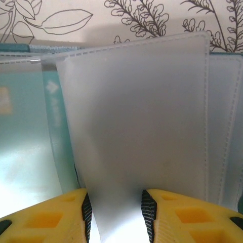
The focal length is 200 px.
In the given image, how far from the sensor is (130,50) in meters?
0.066

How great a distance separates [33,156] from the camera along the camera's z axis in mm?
83

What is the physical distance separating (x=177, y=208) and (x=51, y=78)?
66mm

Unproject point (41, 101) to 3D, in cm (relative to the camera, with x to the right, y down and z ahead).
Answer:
(-3.1, -0.8, 7.6)

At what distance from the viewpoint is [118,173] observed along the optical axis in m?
0.082

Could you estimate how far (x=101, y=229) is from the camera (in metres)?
0.094

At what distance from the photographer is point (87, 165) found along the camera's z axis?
8.1cm

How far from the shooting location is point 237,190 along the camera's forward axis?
8.3 cm

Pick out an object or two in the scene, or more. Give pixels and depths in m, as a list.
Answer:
- teal-tinted card (4, 132): 0.079 m

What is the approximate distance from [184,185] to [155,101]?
3.9 cm

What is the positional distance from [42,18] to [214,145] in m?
0.083

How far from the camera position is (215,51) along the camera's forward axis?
0.076 m

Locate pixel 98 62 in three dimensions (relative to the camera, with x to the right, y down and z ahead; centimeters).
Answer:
(-0.8, -2.0, 6.8)

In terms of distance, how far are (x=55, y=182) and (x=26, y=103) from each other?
0.037 m

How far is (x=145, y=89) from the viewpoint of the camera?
2.77 inches
